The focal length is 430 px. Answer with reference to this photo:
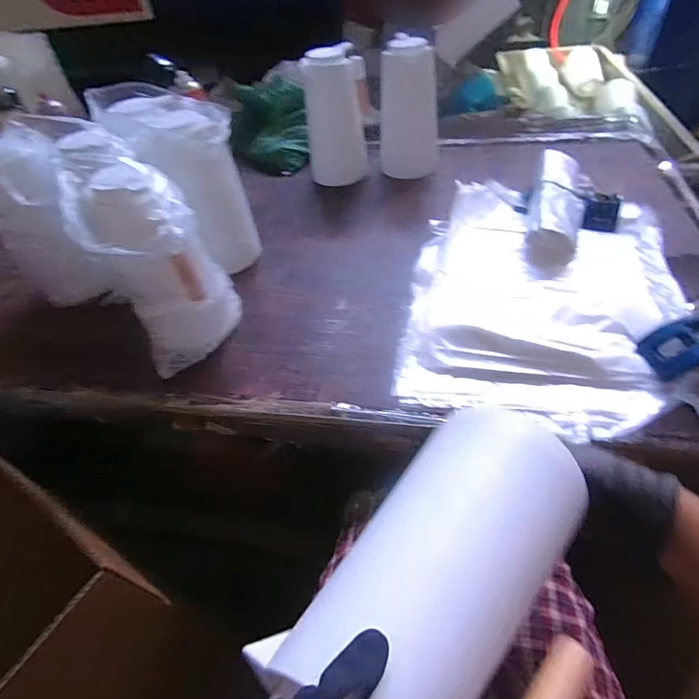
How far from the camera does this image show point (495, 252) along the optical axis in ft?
2.307

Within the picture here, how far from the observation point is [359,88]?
937 mm

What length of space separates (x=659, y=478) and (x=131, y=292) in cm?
61.1

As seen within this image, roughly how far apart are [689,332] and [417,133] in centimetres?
64.7

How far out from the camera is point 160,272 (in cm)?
52.3

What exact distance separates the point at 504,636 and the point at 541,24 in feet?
8.170

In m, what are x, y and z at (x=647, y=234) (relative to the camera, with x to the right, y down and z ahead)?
(0.504, -0.196, 0.706)

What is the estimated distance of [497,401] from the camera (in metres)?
0.528

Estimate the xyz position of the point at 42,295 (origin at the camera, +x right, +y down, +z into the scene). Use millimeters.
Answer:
(-522, -92, 742)

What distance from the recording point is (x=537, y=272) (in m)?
0.663

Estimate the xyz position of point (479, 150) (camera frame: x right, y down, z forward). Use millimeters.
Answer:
(323, -493, 1048)

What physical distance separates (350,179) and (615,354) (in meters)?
0.660

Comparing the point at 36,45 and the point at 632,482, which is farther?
the point at 36,45

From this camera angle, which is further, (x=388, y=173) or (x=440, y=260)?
(x=388, y=173)

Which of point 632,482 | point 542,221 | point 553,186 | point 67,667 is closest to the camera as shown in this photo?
point 632,482

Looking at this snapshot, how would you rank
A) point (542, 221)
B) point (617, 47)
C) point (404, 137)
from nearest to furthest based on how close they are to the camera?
1. point (542, 221)
2. point (404, 137)
3. point (617, 47)

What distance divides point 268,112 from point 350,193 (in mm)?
331

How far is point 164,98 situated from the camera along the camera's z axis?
0.726 metres

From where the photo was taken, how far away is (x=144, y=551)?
0.973 meters

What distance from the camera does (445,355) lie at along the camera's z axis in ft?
1.887

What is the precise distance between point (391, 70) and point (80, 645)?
3.479ft

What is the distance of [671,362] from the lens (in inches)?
20.54

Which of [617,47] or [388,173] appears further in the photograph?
[617,47]
